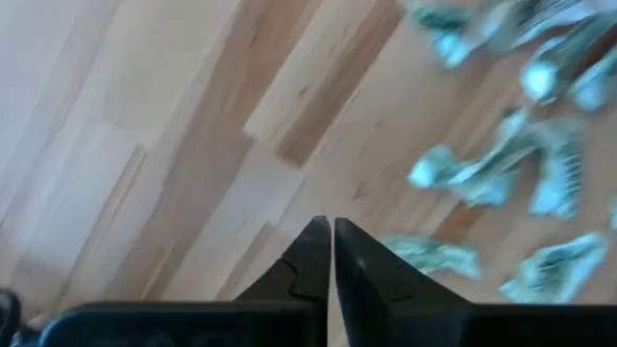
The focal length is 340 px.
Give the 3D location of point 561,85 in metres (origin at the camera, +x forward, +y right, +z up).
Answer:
(0.175, 0.131, 0.045)

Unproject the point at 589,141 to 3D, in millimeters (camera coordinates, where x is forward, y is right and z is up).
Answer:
(181, 150, 17)

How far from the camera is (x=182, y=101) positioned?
0.21m

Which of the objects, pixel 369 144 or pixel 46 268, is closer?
pixel 369 144

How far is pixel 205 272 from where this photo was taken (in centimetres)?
22.2

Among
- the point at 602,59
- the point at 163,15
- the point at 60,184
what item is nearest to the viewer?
the point at 602,59

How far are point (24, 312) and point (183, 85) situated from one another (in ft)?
0.69

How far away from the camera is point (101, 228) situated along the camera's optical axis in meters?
0.23

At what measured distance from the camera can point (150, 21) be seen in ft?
0.68

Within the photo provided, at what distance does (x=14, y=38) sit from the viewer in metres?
0.22

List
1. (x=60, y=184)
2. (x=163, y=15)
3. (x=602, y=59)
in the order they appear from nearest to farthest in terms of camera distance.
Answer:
1. (x=602, y=59)
2. (x=163, y=15)
3. (x=60, y=184)

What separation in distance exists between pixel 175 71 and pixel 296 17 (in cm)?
8.1

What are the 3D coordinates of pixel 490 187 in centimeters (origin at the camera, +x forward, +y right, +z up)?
(18.9, 10.1, -0.8)

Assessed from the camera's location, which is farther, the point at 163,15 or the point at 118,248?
the point at 118,248

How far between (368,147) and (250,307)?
0.560 ft

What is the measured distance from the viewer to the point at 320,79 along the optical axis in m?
0.20

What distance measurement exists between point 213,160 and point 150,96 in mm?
57

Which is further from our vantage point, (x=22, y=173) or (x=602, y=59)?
(x=22, y=173)

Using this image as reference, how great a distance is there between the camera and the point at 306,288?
63 millimetres

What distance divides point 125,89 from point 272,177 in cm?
11.1

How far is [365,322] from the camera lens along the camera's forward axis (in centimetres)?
6.9

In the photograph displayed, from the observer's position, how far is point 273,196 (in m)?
0.21

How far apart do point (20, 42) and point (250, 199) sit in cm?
18.5
